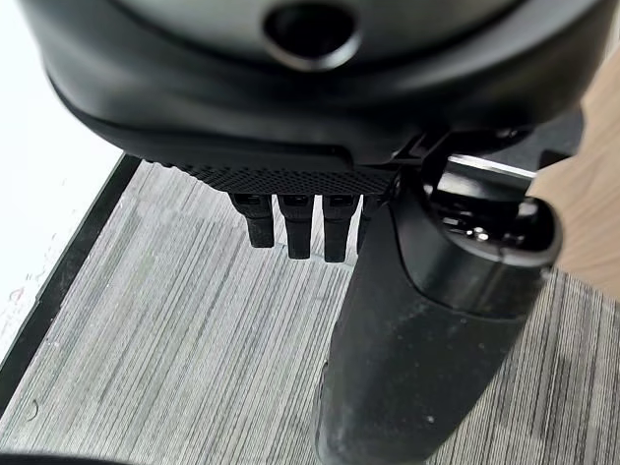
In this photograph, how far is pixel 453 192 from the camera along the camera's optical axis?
61mm

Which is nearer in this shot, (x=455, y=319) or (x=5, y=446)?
(x=455, y=319)

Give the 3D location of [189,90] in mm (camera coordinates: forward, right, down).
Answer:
(52, -20, -23)

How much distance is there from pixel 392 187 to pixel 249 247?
1.901 ft

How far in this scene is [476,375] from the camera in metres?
0.062

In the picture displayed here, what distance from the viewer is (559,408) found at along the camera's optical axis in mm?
446

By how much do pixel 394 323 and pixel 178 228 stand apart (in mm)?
673

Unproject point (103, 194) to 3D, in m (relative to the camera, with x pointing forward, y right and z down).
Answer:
(0.687, -0.453, -0.083)

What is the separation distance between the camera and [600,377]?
0.451 meters

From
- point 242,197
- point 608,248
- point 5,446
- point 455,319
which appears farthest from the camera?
point 5,446

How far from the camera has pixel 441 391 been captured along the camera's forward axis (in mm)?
65

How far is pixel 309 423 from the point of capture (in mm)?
480

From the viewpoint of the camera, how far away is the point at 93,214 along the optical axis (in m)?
0.674

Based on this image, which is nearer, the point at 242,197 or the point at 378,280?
the point at 378,280

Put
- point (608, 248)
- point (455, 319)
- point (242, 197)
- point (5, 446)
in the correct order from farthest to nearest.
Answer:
point (5, 446) > point (608, 248) > point (242, 197) > point (455, 319)

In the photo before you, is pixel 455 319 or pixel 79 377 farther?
pixel 79 377

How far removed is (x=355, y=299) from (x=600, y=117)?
1.189ft

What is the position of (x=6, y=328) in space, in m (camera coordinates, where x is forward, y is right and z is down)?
(0.573, -0.568, 0.181)

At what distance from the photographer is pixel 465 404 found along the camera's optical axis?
2.58 inches

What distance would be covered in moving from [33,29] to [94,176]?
2.441 ft

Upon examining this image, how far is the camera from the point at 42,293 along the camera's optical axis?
619 mm

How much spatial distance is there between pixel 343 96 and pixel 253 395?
0.578m

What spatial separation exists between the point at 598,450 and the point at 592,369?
0.398 ft
